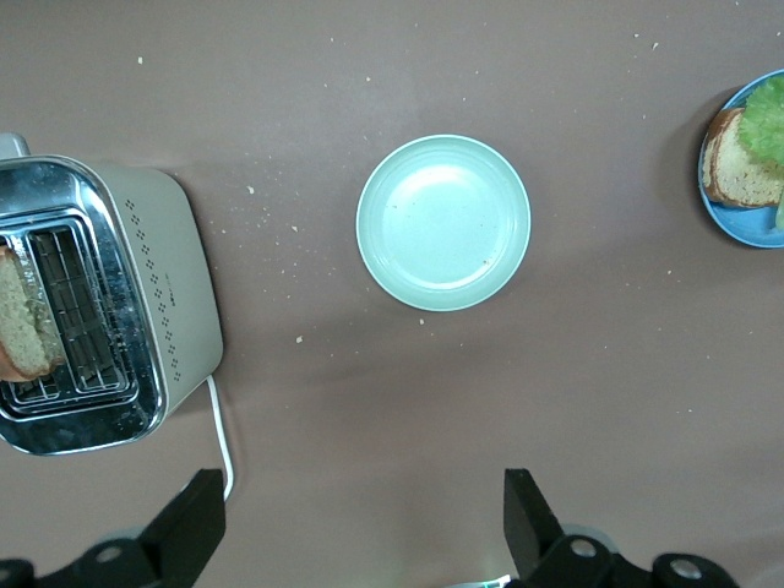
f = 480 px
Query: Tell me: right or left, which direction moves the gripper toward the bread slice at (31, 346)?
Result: Left.
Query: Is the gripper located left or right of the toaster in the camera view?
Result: Right.
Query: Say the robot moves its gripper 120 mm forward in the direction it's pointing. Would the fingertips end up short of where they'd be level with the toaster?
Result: Yes.
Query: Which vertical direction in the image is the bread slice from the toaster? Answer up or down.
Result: Down.
